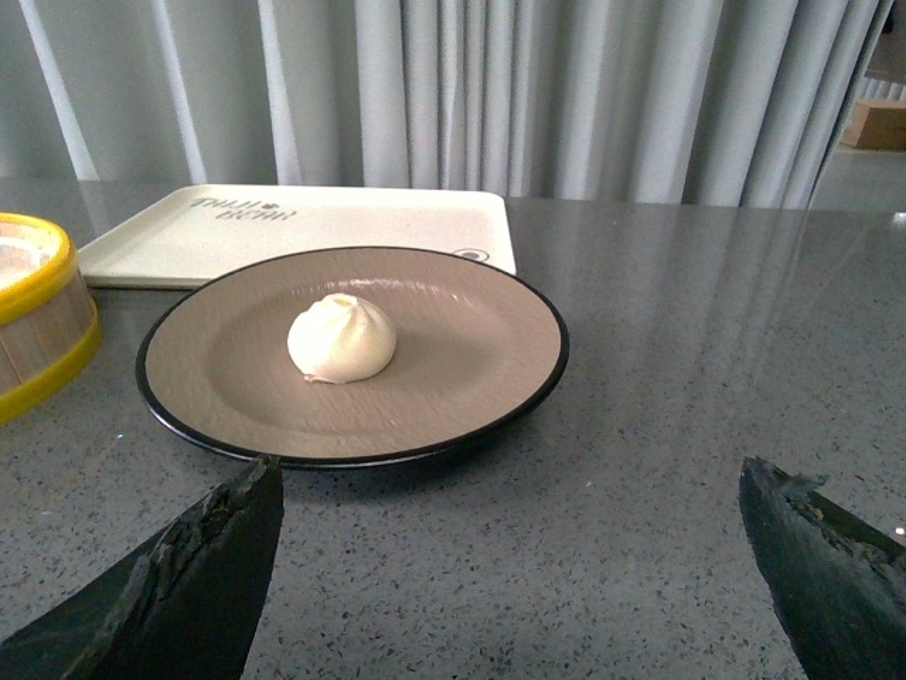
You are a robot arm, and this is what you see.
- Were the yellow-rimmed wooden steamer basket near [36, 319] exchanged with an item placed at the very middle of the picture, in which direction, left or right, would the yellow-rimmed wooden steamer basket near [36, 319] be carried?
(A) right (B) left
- (A)
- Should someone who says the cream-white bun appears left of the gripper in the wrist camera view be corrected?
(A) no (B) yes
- (A)
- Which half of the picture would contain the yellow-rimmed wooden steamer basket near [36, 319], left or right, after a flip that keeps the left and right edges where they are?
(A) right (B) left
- (B)
